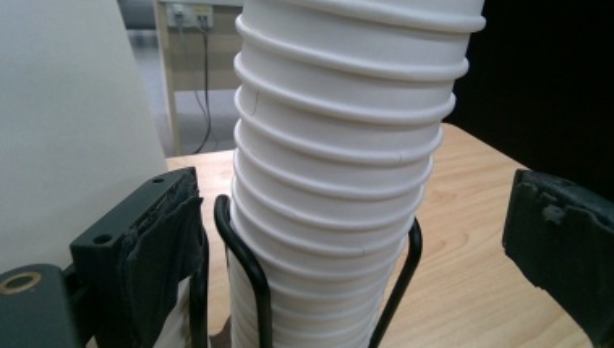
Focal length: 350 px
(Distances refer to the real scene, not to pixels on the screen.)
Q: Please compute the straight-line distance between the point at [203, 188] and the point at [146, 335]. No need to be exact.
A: around 13in
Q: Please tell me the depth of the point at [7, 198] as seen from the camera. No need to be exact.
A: around 3in
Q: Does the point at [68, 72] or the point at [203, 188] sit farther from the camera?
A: the point at [203, 188]
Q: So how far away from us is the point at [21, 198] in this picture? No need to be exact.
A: around 3in
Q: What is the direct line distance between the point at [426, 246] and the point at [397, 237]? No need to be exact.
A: around 9in
